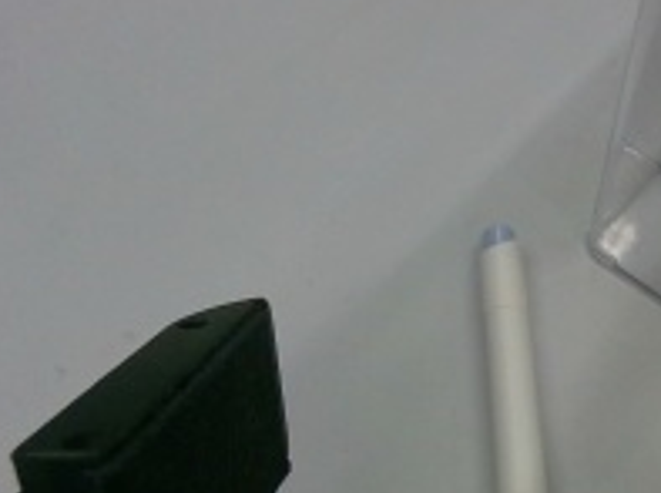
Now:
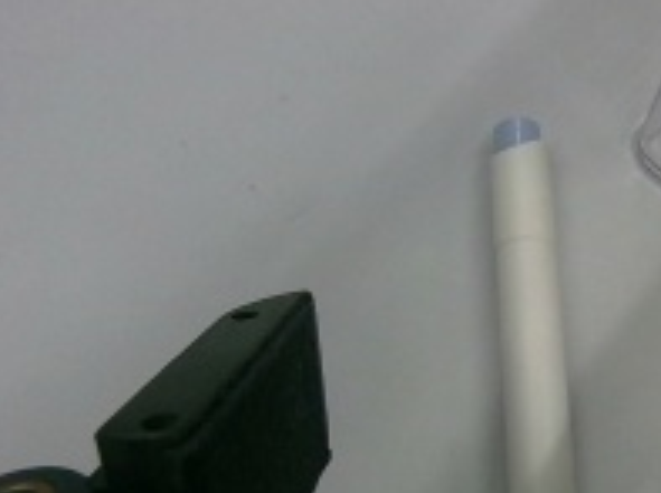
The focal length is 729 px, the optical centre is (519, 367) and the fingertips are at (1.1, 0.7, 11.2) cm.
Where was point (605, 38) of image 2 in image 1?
[562, 169]
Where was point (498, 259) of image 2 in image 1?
[485, 327]
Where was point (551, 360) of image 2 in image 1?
[526, 394]
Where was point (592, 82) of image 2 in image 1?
[553, 199]
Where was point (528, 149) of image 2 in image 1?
[506, 246]
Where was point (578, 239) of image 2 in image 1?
[547, 310]
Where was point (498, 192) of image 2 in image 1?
[485, 278]
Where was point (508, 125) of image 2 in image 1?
[491, 230]
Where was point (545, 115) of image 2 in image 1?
[519, 225]
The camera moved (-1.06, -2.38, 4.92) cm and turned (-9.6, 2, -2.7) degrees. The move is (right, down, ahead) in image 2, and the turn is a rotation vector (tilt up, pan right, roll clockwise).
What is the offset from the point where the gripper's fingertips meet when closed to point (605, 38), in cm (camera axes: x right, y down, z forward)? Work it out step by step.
Same point in image 1: (562, 169)
Lens distortion: small
Without the rotation = (562, 169) rotated by (9.6, -2, 2.7) degrees = (551, 33)
Shift in x = 551 - 605 = -54 px
Pixels from centre = 551 - 519 = 32 px
Depth = (focal length · move right - pixels from centre · move ahead) / shift = (729 · (-1.06) - 32 · 4.92) / (-54) = (-772.74 - 157.44) / (-54) = -930.18 / (-54) = 17.2 cm
Right of the camera = (x - centre x) · depth / focal length = (605 - 519) · 17.2 / 729 = 2.0 cm
Down from the camera = (y - centre y) · depth / focal length = (38 - 367) · 17.2 / 729 = -7.8 cm
From the fingertips = (right, down, depth) - fingertips = (2.0, -7.8, 17.2) - (1.1, 0.7, 11.2) = (0.9, -8.5, 6.0) cm
Would the fingertips close on that exact spot? no
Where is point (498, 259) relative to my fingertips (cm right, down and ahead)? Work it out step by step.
Same point in image 1: (485, 327)
Lens distortion: small
Without the rotation = (485, 327) rotated by (9.6, -2, 2.7) degrees = (463, 200)
Shift in y = 200 - 259 = -59 px
Pixels from centre = 200 - 367 = -167 px
Depth = (focal length · move down - pixels from centre · move ahead) / shift = (729 · (-2.38) - (-167) · 4.92) / (-59) = (-1735.02 - (-821.64)) / (-59) = -913.38 / (-59) = 15.5 cm
Right of the camera = (x - centre x) · depth / focal length = (498 - 519) · 15.5 / 729 = -0.4 cm
Down from the camera = (y - centre y) · depth / focal length = (259 - 367) · 15.5 / 729 = -2.3 cm
From the fingertips = (right, down, depth) - fingertips = (-0.4, -2.3, 15.5) - (1.1, 0.7, 11.2) = (-1.5, -3.0, 4.3) cm
Would the fingertips close on that exact spot? no
